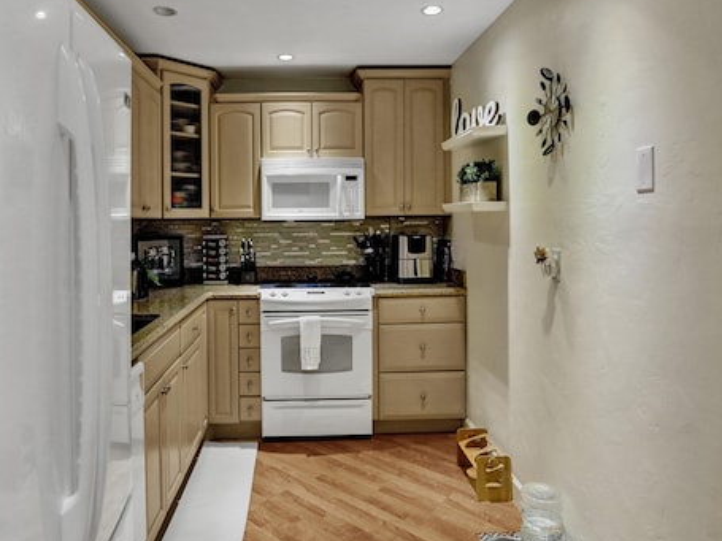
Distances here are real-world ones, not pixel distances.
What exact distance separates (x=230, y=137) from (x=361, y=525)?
251 cm

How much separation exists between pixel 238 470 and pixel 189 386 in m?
0.57

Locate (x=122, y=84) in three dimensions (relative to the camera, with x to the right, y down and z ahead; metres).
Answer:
(-0.45, -0.35, 1.01)

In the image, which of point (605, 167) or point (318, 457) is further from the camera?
point (318, 457)

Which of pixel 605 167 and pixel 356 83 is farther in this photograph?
pixel 356 83

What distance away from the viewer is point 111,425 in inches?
35.1

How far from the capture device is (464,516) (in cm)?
262

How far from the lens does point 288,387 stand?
3423 mm

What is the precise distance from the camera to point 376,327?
351cm

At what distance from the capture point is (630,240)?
178 cm

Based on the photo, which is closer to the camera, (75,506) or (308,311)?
(75,506)

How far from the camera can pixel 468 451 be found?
3.06 meters

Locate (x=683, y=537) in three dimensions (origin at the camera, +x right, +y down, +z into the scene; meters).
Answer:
(0.85, 0.70, 1.60)

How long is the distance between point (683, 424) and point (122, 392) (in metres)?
1.42

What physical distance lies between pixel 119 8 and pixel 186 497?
2.38m

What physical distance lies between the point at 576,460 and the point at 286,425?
1.77 metres

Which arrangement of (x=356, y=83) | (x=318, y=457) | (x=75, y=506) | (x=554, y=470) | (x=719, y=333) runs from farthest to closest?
(x=356, y=83) > (x=318, y=457) > (x=554, y=470) > (x=719, y=333) > (x=75, y=506)

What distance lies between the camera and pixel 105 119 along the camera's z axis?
2.88ft

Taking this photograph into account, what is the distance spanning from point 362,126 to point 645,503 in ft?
9.00

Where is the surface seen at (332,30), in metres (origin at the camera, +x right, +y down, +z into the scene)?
(-0.16, -1.31, 3.00)

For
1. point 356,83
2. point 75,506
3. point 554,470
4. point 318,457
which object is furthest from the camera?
point 356,83

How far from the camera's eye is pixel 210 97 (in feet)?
12.1

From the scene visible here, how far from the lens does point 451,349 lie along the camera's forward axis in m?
3.58
